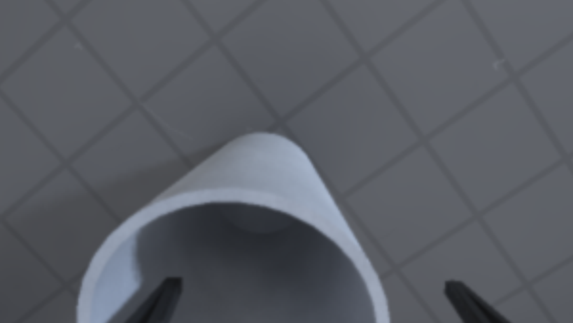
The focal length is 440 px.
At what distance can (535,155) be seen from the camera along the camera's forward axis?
20.3 centimetres

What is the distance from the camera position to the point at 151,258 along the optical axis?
0.14m

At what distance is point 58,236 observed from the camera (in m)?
0.22

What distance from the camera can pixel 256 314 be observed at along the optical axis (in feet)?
0.52

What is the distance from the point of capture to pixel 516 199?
0.684ft

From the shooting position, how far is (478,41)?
189mm

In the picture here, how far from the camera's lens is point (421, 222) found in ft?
0.70

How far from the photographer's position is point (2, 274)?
0.22m

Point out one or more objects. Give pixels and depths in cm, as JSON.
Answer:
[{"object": "cup", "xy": [245, 304], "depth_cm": 16.2}]
